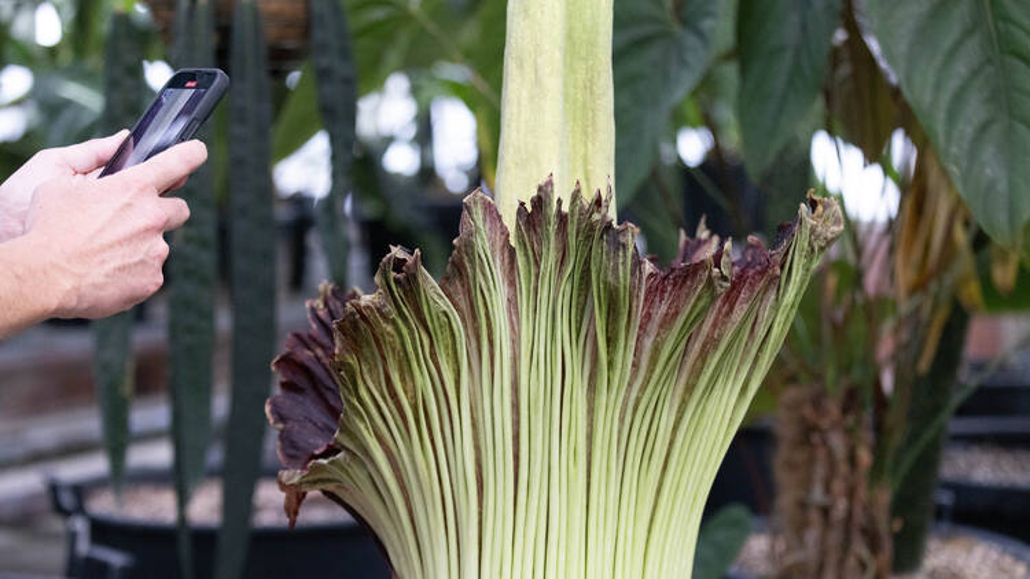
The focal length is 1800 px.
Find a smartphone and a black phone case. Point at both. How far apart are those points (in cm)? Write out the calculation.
Smartphone: pixel (170, 115), depth ≈ 159.9 cm
Black phone case: pixel (199, 111), depth ≈ 159.8 cm
Difference in the image plane ≈ 2.6 cm
Depth difference = 159.9 - 159.8 = 0.1 cm
Straight-line distance = √(difference in the image plane² + depth difference²) = √(2.6² + 0.1²) = 2.6 cm
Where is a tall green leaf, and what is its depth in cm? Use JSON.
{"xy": [118, 324], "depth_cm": 245.2}
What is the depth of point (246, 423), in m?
2.167
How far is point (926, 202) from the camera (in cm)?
263.0
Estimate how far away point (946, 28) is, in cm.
187.2
